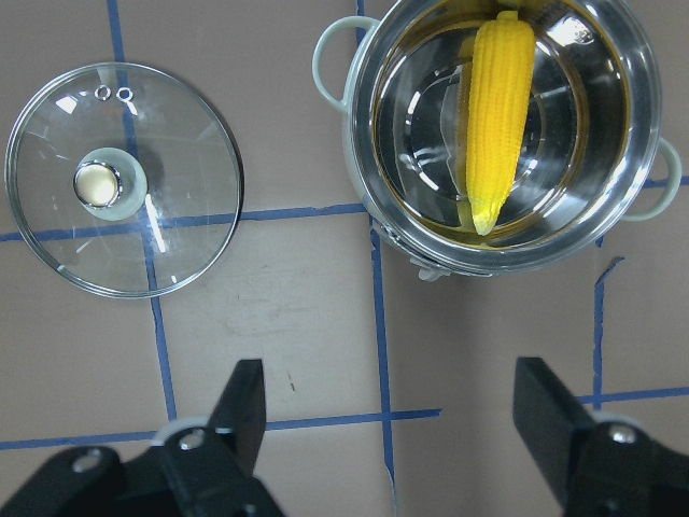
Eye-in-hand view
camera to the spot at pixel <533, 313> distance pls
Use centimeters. It's roughly 54.5 centimeters from the lens.
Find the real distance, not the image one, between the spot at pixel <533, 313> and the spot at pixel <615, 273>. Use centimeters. I get 9.7 centimeters.
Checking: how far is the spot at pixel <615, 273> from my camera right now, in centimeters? That's 53.9 centimeters.
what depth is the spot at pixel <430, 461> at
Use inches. Looks like 22.6 inches.
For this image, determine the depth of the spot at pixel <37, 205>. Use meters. It's about 0.517 meters away.
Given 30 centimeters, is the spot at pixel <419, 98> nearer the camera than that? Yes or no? No.
